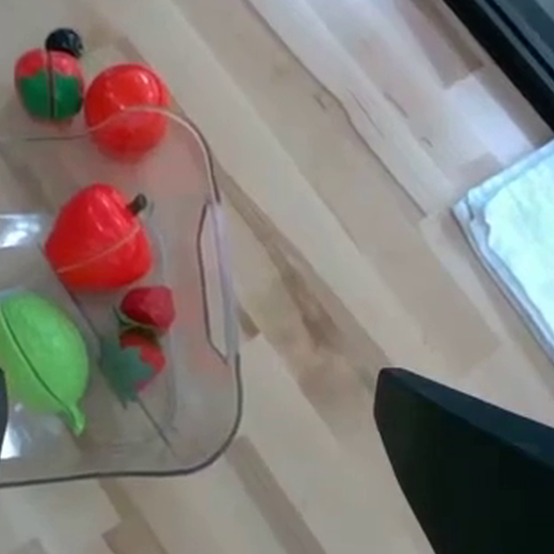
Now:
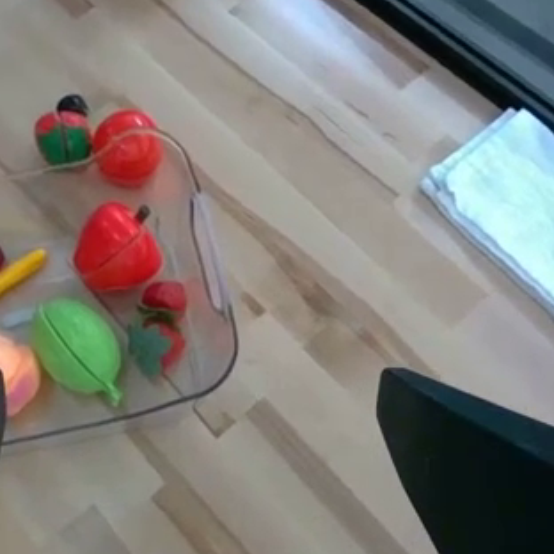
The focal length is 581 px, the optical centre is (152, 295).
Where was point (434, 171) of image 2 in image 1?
[471, 195]
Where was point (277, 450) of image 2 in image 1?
[252, 496]
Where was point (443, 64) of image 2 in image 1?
[499, 65]
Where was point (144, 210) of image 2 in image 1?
[141, 200]
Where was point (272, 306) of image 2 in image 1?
[268, 327]
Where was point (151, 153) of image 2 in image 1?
[158, 127]
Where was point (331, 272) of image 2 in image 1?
[339, 296]
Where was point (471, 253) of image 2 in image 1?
[493, 295]
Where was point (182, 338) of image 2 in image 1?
[162, 357]
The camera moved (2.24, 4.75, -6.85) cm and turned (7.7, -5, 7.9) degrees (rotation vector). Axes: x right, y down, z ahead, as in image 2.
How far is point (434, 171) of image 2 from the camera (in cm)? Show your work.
Same point in image 1: (471, 195)
Lens distortion: small
Corrected for the turn = (471, 195) rotated by (-7.7, 5, -7.9) degrees = (521, 223)
Disparity in x = 521 - 434 = 87 px
Pixels from centre = 521 - 152 = 369 px
Depth = (focal length * move right - pixels from centre * move ahead) / disparity = (581 * 2.24 - 369 * (-6.85)) / 87 = (1301.44 - (-2527.65)) / 87 = 3829.09 / 87 = 44.0 cm
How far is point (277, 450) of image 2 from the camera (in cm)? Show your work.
Same point in image 1: (252, 496)
Lens distortion: small
Corrected for the turn = (252, 496) rotated by (-7.7, 5, -7.9) degrees = (347, 573)
Disparity in y = 573 - 450 = 123 px
Pixels from centre = 573 - 295 = 278 px
Depth = (focal length * move down - pixels from centre * move ahead) / disparity = (581 * 4.75 - 278 * (-6.85)) / 123 = (2759.75 - (-1904.3)) / 123 = 4664.05 / 123 = 37.9 cm
